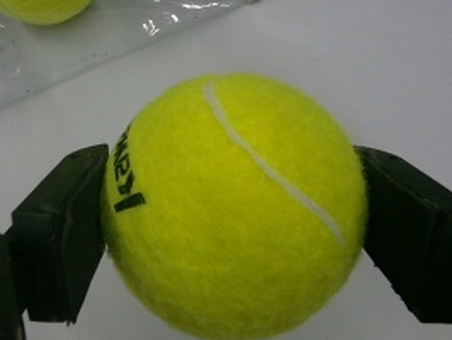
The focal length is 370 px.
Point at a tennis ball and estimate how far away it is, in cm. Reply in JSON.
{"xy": [235, 194], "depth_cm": 6.9}
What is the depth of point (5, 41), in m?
0.213
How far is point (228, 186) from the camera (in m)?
0.070
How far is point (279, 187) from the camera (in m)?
0.070
